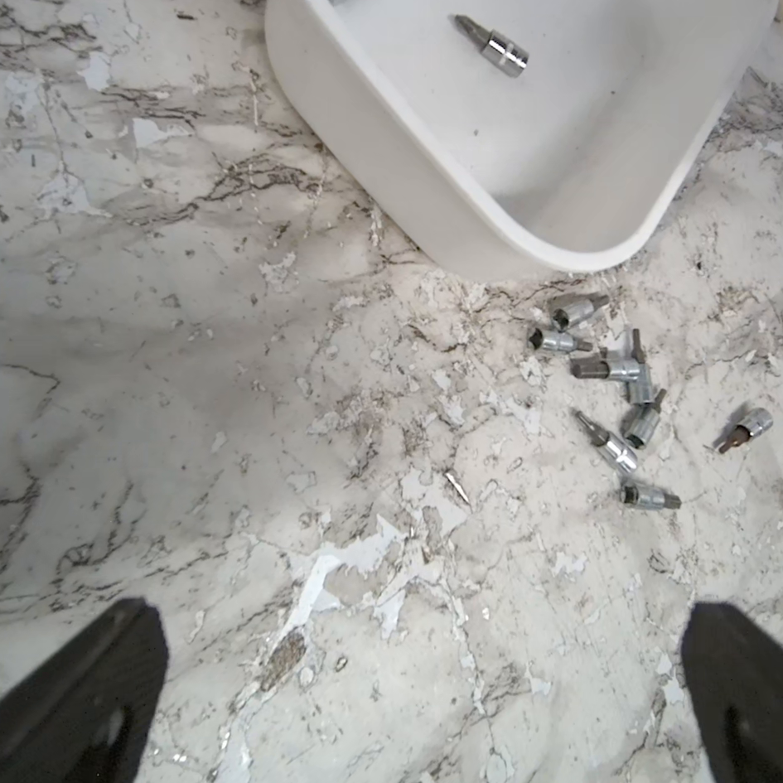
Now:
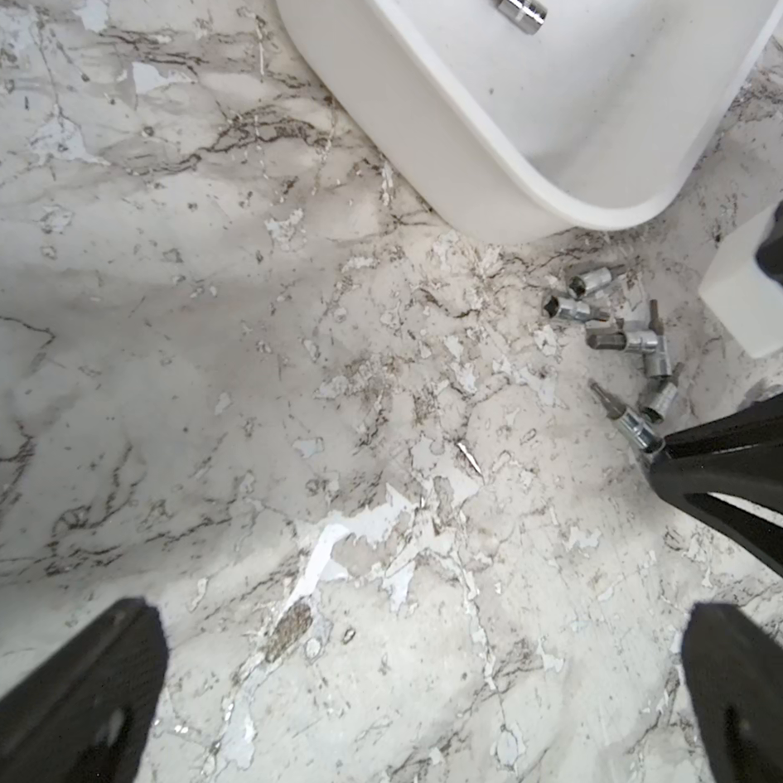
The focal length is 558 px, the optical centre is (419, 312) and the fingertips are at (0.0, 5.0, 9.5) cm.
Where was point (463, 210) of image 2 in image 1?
[448, 249]
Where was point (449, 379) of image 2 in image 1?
[437, 412]
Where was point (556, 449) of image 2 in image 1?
[542, 477]
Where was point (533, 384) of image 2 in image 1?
[518, 413]
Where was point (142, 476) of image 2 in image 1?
[142, 513]
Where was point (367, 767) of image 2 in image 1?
out of view
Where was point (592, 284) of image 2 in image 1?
[576, 315]
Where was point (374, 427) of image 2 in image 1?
[365, 460]
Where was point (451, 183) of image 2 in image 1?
[435, 225]
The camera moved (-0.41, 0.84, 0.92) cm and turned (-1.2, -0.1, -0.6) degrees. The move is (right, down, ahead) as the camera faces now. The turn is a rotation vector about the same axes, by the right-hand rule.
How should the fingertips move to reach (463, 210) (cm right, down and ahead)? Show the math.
Match in image 1: (448, 249)
Lens distortion: small
Without the rotation = (448, 249) rotated by (1.2, 0.1, 0.6) degrees = (450, 237)
Parallax in y = 237 - 210 = 27 px
Pixels from centre = 237 - 312 = -75 px
Depth = (focal length * move down - pixels from centre * move ahead) / parallax = (558 * 0.84 - (-75) * 0.92) / 27 = (468.72 - (-69)) / 27 = 537.72 / 27 = 19.9 cm
Right of the camera ~ 1.6 cm
Down from the camera ~ -3.4 cm
Offset = (right, down, depth) - fingertips = (1.6, -3.4, 19.9) - (0.0, 5.0, 9.5) = (1.6, -8.4, 10.4) cm
Would closing now pinch that exact spot? no
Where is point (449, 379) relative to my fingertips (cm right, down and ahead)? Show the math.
Match in image 1: (437, 412)
Lens distortion: small, but non-square pixels can throw off triangulation
Depth ~ 20.9 cm
Right of the camera = (x - centre x) * depth / focal length = (449 - 419) * 20.9 / 558 = 1.1 cm
Down from the camera = (y - centre y) * depth / focal length = (379 - 312) * 20.9 / 558 = 2.5 cm
Offset = (right, down, depth) - fingertips = (1.1, 2.5, 20.9) - (0.0, 5.0, 9.5) = (1.1, -2.5, 11.4) cm
Would closing now pinch that exact spot? no
